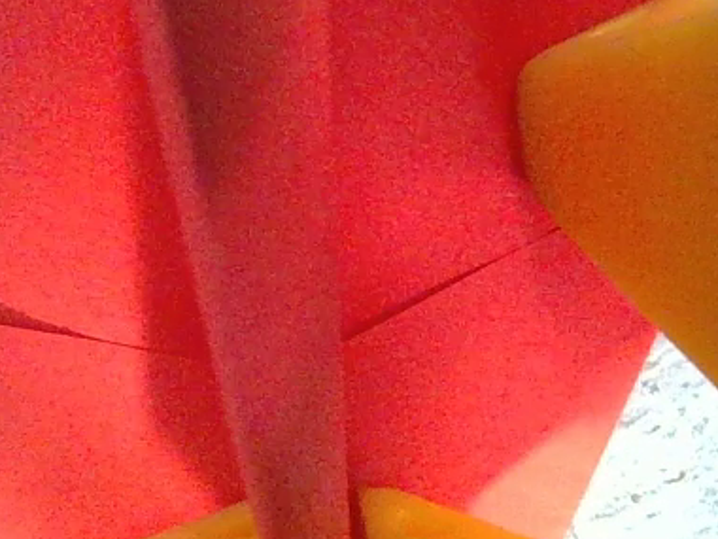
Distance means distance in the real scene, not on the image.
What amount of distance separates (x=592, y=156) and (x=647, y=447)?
61mm

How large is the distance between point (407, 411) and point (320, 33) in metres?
0.046

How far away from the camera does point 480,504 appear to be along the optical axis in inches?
3.95

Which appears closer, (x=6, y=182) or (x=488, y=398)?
(x=6, y=182)

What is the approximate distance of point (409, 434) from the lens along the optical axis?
0.093 metres

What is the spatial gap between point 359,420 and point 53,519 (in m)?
0.037

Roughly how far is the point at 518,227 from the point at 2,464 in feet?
0.209

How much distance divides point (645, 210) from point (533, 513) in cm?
5.6

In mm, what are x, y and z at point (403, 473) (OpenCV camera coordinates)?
(5, 26, 94)

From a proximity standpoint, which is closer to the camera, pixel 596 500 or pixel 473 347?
pixel 473 347

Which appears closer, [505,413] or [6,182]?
[6,182]

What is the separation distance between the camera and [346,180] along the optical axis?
0.266 feet

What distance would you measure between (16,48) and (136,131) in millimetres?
14

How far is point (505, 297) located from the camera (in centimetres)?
9.1

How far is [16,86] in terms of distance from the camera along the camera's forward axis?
0.227ft

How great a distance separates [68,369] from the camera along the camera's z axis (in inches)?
3.07

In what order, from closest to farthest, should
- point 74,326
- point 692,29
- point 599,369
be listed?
point 692,29 → point 74,326 → point 599,369

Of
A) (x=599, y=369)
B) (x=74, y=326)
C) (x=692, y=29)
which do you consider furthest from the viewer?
(x=599, y=369)

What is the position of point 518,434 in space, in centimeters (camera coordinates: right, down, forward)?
(2.1, 2.1, 9.9)

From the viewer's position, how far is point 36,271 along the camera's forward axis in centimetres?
7.4

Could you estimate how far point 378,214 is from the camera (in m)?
0.083

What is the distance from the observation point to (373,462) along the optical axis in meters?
0.092

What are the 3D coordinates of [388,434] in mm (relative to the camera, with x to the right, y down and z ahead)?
(3, 20, 92)
